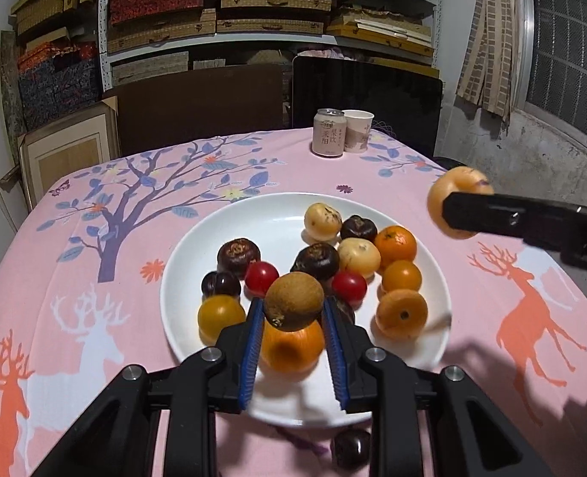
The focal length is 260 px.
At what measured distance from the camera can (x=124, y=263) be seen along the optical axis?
10.18 inches

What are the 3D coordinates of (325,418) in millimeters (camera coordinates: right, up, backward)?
(19, -106, -128)

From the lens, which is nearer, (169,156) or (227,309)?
(227,309)

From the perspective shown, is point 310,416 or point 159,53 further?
point 159,53

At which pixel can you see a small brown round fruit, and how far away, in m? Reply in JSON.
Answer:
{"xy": [294, 301], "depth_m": 0.109}

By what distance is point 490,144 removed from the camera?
1.156 meters

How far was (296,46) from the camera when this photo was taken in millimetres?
1125

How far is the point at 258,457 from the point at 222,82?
52.39 inches

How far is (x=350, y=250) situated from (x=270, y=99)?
119.2cm

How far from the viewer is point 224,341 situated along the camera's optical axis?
8.8 cm

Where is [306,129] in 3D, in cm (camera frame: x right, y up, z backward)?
(3.2, 27.1, -61.7)

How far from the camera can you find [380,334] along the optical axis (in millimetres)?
205

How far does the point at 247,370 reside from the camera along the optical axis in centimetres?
7.6

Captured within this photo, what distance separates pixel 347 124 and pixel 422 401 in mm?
522

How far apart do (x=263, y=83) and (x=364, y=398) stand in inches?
53.01

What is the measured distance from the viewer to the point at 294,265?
237mm

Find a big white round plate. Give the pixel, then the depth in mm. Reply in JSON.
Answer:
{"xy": [278, 220], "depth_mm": 307}

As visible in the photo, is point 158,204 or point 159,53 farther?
point 159,53

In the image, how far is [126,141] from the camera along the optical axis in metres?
1.026
